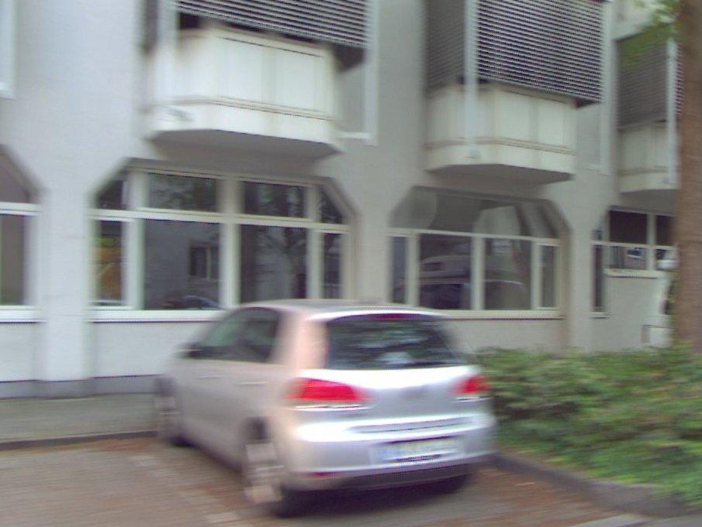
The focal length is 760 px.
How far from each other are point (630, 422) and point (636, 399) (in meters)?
0.26

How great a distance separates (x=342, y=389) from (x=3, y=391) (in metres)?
6.33

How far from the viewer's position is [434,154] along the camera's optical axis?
490 inches

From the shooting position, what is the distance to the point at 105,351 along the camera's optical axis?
33.7 feet

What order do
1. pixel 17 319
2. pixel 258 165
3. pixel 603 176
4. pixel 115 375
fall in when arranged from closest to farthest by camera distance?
pixel 17 319
pixel 115 375
pixel 258 165
pixel 603 176

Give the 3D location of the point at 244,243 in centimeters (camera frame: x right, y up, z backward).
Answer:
(-231, 41, -1654)

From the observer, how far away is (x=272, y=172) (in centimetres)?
1167

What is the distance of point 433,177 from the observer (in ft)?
42.2

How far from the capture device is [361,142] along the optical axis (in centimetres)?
1214

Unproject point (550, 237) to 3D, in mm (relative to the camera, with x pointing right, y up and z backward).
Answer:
(3817, 486, -14628)

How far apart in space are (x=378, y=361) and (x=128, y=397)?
5514 mm

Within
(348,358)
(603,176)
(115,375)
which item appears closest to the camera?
(348,358)

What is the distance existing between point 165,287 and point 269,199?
240 inches

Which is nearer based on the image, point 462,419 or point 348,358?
point 348,358

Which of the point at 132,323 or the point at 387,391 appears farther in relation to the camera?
the point at 132,323

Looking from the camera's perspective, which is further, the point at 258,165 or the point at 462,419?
the point at 258,165

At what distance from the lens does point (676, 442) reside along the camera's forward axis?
6.06 metres

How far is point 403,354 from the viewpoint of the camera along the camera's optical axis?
5.24 meters

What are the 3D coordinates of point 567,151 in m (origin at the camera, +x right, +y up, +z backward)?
(3.63, 1.80, -12.81)

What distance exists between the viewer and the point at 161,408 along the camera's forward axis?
304 inches

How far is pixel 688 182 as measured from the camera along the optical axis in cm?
747

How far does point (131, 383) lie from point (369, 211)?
14.6ft

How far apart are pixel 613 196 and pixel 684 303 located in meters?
8.16
